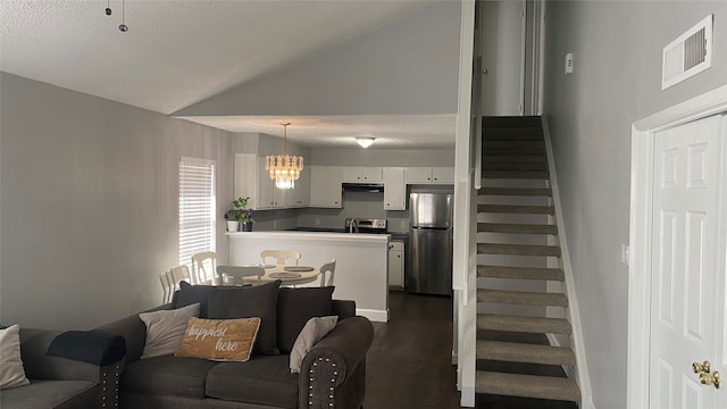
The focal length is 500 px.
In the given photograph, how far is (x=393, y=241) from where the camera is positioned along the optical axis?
27.6 feet

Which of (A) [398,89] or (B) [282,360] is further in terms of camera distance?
(A) [398,89]

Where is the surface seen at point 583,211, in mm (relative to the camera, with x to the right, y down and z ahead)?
(1768, 59, 4000)

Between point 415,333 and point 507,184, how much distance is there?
2035mm

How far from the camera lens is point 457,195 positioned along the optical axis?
11.6ft

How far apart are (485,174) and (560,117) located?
0.94 m

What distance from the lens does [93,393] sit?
9.66ft

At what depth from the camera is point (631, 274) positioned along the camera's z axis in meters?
2.76

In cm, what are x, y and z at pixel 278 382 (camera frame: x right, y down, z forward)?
(-53, 112, 314)

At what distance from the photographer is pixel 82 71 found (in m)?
3.68

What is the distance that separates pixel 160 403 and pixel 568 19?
473cm

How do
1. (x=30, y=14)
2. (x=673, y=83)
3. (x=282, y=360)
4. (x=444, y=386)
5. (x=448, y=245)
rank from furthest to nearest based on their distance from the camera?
(x=448, y=245), (x=444, y=386), (x=282, y=360), (x=30, y=14), (x=673, y=83)

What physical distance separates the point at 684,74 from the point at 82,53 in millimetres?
3632

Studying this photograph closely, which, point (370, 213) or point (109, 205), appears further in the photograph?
point (370, 213)

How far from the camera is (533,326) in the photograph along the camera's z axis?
164 inches

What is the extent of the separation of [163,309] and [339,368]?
1.78 metres

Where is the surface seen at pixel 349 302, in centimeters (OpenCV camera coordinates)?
(-11, 79, 400)

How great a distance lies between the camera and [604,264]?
3391 millimetres

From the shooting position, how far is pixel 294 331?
370cm

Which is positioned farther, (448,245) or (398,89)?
(448,245)

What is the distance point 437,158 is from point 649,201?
19.5ft

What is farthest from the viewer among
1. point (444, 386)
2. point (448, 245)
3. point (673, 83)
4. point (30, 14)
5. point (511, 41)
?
point (448, 245)

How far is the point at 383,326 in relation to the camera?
6141mm
